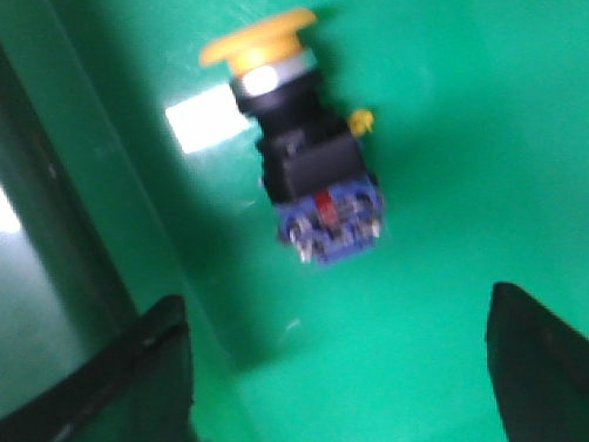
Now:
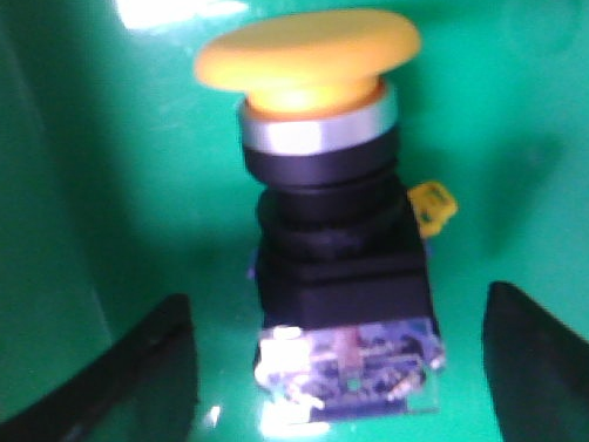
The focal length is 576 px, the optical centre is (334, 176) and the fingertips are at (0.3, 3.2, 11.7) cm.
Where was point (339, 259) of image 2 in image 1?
[303, 148]
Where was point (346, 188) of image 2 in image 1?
[296, 105]
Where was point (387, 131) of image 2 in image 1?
[313, 70]
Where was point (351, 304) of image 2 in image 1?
[315, 170]
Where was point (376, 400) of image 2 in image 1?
[353, 242]
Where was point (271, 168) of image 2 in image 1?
[253, 105]
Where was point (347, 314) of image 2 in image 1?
[315, 178]
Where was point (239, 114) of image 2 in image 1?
[231, 83]
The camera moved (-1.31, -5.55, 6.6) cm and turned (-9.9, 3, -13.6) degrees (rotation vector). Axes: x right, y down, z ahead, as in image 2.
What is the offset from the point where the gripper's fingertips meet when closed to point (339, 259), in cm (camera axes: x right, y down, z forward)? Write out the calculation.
In image 1: (303, 148)
Lens distortion: small
Corrected for the turn = (303, 148) rotated by (9.9, -3, 13.6) degrees = (291, 37)
Disparity in y = 37 − 259 = -222 px
Pixels from centre = 37 − 176 = -139 px
Depth = (focal length × move down − pixels from centre × move ahead) / disparity = (576 × (-5.55) − (-139) × 6.6) / (-222) = (-3196.8 − (-917.4)) / (-222) = -2279.4 / (-222) = 10.3 cm
Right of the camera = (x − centre x) × depth / focal length = (339 − 334) × 10.3 / 576 = 0.1 cm
Down from the camera = (y − centre y) × depth / focal length = (259 − 176) × 10.3 / 576 = 1.5 cm
Offset = (right, down, depth) − fingertips = (0.1, 1.5, 10.3) − (0.3, 3.2, 11.7) = (-0.2, -1.7, -1.4) cm
Between the fingers? no
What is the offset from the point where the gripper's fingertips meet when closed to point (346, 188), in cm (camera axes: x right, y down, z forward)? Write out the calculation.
In image 1: (296, 105)
Lens distortion: small
Corrected for the turn = (296, 105) rotated by (9.9, -3, 13.6) degrees = (294, -10)
Disparity in y = -10 − 188 = -198 px
Pixels from centre = -10 − 176 = -186 px
Depth = (focal length × move down − pixels from centre × move ahead) / disparity = (576 × (-5.55) − (-186) × 6.6) / (-198) = (-3196.8 − (-1227.6)) / (-198) = -1969.2 / (-198) = 9.9 cm
Right of the camera = (x − centre x) × depth / focal length = (346 − 334) × 9.9 / 576 = 0.2 cm
Down from the camera = (y − centre y) × depth / focal length = (188 − 176) × 9.9 / 576 = 0.2 cm
Offset = (right, down, depth) − fingertips = (0.2, 0.2, 9.9) − (0.3, 3.2, 11.7) = (-0.1, -3.0, -1.8) cm
Between the fingers? no
